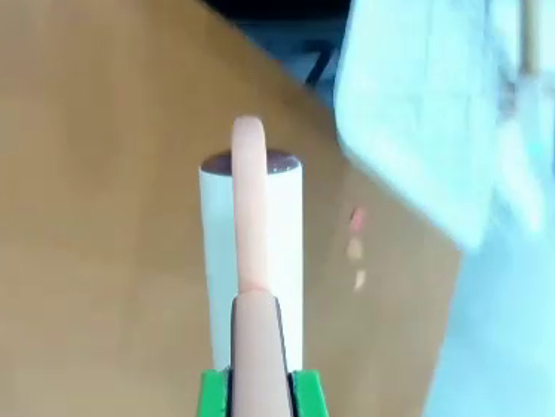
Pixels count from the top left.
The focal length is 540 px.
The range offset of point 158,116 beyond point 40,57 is 3.6 inches.
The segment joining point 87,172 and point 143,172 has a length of 2.2 inches.
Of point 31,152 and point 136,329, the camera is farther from point 136,329.
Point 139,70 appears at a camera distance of 17.0 inches.
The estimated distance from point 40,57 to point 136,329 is 9.4 inches.
